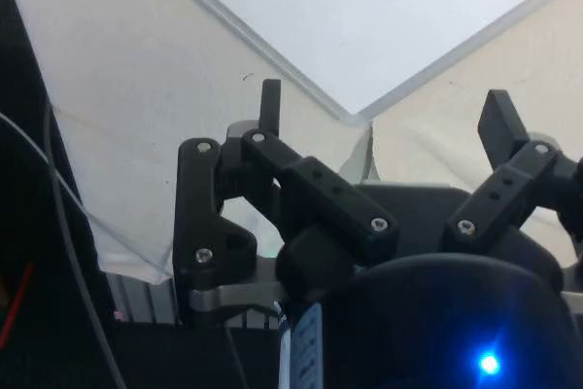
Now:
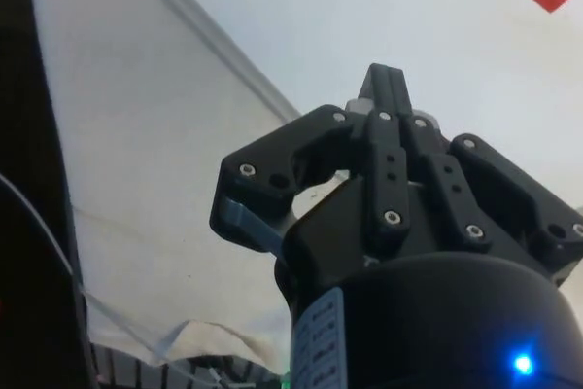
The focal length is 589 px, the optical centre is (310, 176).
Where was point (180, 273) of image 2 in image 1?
[159, 180]
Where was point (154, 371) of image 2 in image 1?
[163, 297]
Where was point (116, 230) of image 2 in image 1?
[97, 140]
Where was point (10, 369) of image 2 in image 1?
[43, 317]
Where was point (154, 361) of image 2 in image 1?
[158, 277]
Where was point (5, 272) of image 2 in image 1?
[34, 236]
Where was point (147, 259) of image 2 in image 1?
[129, 168]
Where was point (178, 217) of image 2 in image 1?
[142, 118]
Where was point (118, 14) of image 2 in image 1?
out of view
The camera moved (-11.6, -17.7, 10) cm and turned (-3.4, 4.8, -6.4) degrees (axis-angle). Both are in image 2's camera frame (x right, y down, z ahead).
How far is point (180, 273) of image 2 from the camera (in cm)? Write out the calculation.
Match in image 1: (159, 180)
Lens distortion: small
Without the rotation = (159, 180) rotated by (3.4, -4.8, 6.4) degrees = (107, 125)
Parallax in y = 125 - 273 = -148 px
Pixels from centre = 125 - 176 = -51 px
Depth = (focal length * move down - pixels from centre * move ahead) / parallax = (589 * (-17.7) - (-51) * 10) / (-148) = (-10425.3 - (-510)) / (-148) = -9915.3 / (-148) = 67.0 cm
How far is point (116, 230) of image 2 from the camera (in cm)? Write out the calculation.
Match in image 1: (97, 140)
Lens distortion: small
Without the rotation = (97, 140) rotated by (3.4, -4.8, 6.4) degrees = (45, 76)
Parallax in y = 76 - 230 = -154 px
Pixels from centre = 76 - 176 = -100 px
Depth = (focal length * move down - pixels from centre * move ahead) / parallax = (589 * (-17.7) - (-100) * 10) / (-154) = (-10425.3 - (-1000)) / (-154) = -9425.3 / (-154) = 61.2 cm
